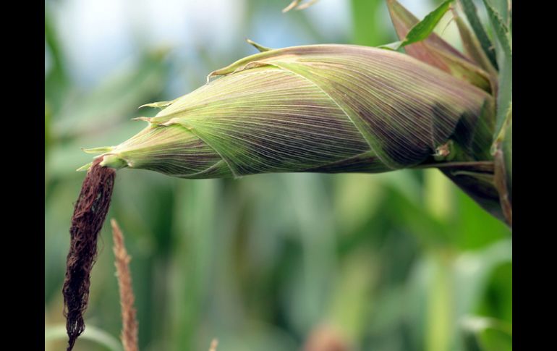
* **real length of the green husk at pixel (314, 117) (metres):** 0.229
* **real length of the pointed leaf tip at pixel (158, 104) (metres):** 0.022
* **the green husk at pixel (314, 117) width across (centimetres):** 7.0
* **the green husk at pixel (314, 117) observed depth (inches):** 20.9
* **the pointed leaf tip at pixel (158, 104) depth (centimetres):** 54.2
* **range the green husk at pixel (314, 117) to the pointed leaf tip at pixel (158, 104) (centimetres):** 9.1
